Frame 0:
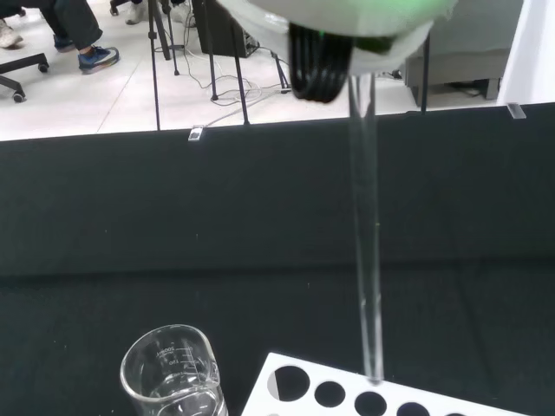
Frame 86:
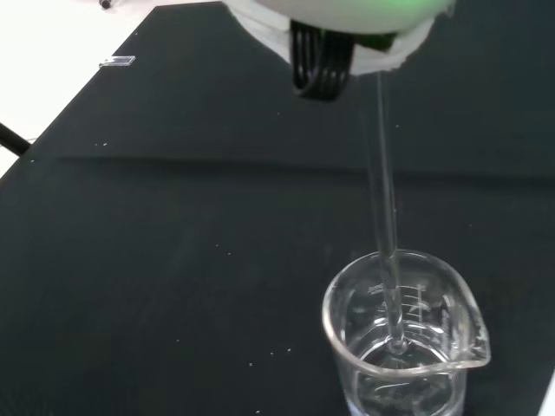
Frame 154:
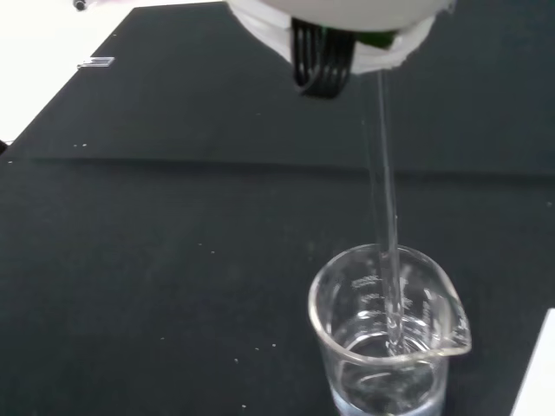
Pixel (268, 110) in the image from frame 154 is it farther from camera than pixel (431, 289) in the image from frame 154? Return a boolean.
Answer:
true
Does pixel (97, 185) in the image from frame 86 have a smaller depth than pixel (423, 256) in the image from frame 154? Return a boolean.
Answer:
false
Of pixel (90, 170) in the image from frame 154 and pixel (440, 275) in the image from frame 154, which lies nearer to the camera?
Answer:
pixel (440, 275) in the image from frame 154
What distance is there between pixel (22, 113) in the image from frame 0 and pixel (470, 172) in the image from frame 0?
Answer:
around 239.9 centimeters
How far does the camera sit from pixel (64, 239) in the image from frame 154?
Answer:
around 45.9 centimeters
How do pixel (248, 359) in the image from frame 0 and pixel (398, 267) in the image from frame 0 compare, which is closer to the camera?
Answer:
pixel (248, 359) in the image from frame 0
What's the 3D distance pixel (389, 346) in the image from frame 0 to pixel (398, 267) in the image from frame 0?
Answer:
around 10.6 centimeters
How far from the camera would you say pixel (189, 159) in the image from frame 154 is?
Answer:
around 50.8 centimeters
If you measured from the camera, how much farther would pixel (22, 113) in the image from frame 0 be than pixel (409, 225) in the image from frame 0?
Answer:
around 191.6 centimeters
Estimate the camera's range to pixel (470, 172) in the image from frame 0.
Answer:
around 70.7 centimeters
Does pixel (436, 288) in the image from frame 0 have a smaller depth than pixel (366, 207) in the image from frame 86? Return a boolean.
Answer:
false
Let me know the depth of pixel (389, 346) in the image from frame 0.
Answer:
around 50.4 centimeters
